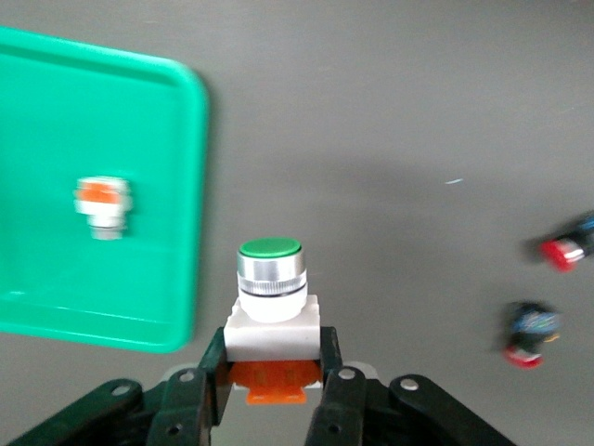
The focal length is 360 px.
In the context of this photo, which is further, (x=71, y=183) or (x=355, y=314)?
(x=355, y=314)

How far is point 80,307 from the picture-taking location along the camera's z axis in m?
0.444

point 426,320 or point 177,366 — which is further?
point 177,366

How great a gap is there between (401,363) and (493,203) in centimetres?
23.8

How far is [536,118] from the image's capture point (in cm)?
35.7

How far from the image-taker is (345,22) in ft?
1.071

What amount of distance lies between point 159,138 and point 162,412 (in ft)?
1.059

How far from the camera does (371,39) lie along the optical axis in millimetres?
332

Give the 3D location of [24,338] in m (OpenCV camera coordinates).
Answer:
(-0.359, 0.145, 0.465)

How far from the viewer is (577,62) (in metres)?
0.338

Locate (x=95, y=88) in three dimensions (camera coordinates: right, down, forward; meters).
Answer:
(-0.200, -0.135, 0.348)

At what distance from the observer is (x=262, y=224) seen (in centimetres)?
40.2

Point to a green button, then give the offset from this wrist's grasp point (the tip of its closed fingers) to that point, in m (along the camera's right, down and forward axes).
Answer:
[271, 289], offset (-0.001, -0.038, -0.025)

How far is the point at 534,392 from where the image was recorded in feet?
1.626

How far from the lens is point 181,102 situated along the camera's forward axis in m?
0.352

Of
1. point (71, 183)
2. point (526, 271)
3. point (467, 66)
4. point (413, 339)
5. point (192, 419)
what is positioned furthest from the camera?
point (413, 339)

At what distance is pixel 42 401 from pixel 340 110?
1.856 ft

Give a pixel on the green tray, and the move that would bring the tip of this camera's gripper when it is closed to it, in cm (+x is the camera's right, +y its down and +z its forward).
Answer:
(190, 185), offset (-9.7, -10.3, 19.0)

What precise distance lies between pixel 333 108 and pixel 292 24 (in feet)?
0.274
